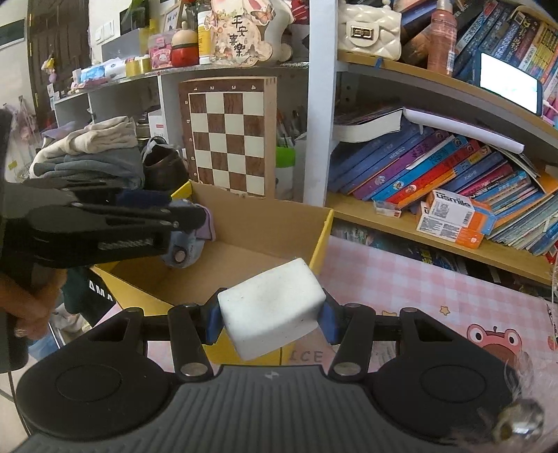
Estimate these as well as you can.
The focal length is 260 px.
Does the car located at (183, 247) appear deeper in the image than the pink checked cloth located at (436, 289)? no
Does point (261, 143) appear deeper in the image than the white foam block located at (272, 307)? yes
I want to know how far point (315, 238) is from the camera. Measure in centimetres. Roughly 38.4 cm.
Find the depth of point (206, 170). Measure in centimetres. 41.1 cm, roughly.
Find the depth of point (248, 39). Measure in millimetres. Looks like 336 mm.
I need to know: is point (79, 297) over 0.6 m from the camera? no
